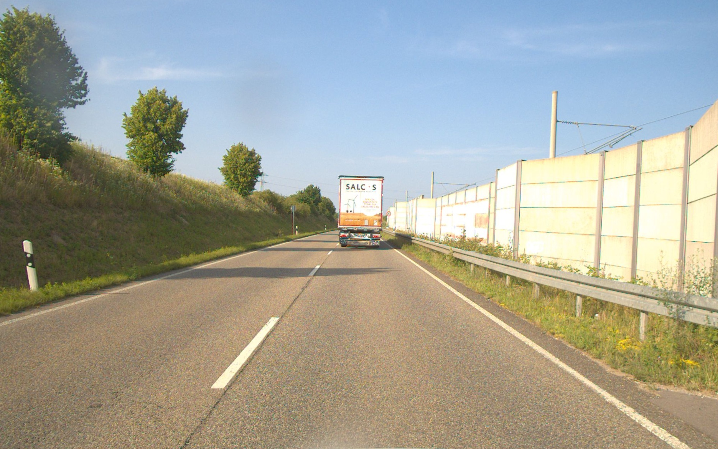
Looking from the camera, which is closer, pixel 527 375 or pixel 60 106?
pixel 527 375

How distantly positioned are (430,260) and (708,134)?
454 inches

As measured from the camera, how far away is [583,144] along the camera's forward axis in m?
30.1

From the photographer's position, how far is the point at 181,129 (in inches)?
1636

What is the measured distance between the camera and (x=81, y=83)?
2771 cm

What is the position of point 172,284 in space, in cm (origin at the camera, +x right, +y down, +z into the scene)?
(-414, 129, 1386)

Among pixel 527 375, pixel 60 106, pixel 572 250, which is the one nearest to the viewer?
pixel 527 375

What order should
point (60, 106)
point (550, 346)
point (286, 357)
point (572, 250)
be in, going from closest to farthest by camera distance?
point (286, 357) → point (550, 346) → point (572, 250) → point (60, 106)

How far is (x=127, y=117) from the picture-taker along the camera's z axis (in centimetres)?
4212

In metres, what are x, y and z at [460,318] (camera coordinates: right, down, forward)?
(1.68, 1.47, 10.20)

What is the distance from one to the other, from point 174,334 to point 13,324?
7.53 ft

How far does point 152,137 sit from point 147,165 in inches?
75.8

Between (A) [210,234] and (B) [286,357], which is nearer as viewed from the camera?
(B) [286,357]

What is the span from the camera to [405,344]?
307 inches

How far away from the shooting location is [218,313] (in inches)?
394

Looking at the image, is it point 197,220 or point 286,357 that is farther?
point 197,220

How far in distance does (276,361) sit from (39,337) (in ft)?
10.3

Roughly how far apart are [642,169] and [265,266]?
1277cm

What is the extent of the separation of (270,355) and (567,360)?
3.39m

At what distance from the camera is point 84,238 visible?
21.1 metres

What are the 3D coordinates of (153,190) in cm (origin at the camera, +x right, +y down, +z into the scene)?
(-1150, -181, 3479)

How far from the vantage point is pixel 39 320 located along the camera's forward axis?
8.78 m

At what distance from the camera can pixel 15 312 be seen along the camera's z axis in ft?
30.4
